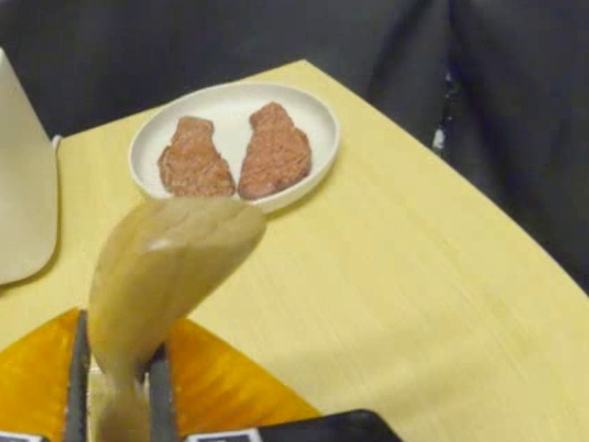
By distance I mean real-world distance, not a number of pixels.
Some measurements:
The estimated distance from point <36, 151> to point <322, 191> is 10.6 inches.
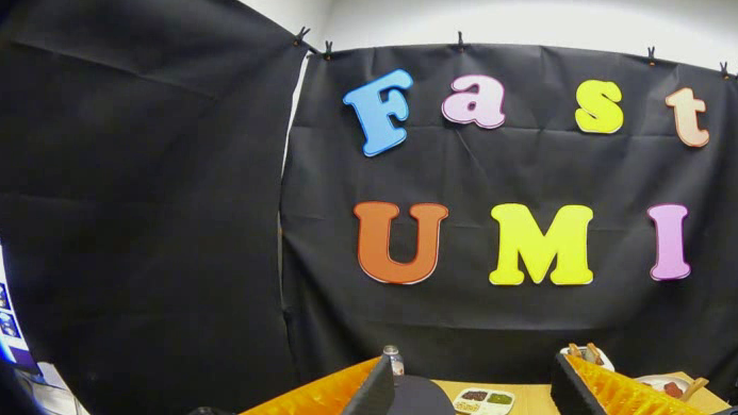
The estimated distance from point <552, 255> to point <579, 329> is 11.2 inches.
